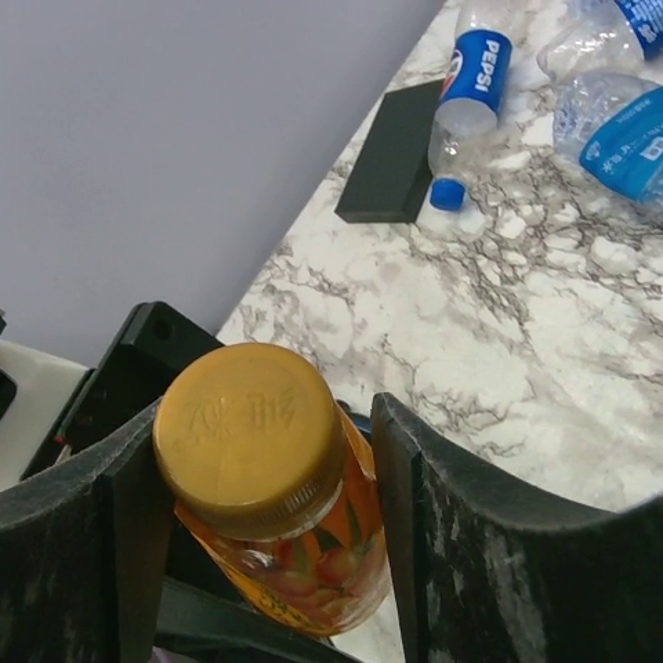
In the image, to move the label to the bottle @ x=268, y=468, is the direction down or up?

down

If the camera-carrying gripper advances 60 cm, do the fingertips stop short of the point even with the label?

no

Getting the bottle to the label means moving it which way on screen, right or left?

right

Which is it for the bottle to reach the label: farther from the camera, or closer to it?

farther

